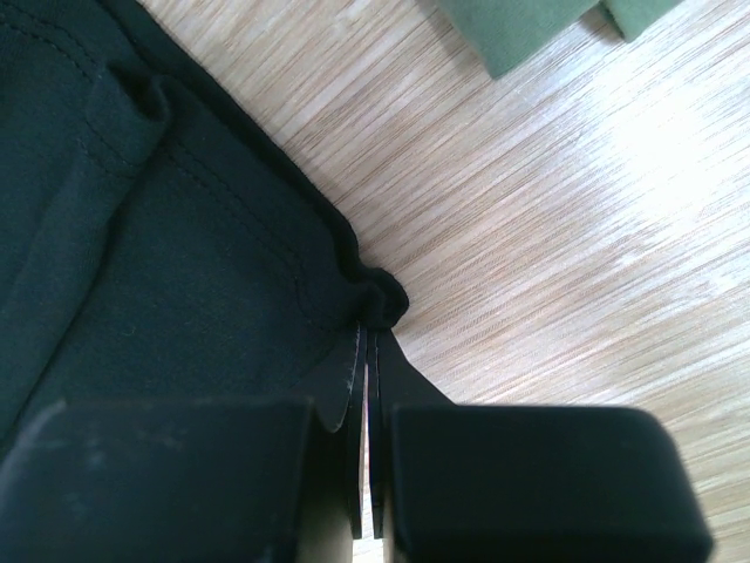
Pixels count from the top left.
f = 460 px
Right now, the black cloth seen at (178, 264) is 0.069 m from the gripper tips.
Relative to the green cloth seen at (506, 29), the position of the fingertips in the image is lower.
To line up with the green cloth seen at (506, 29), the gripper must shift right.
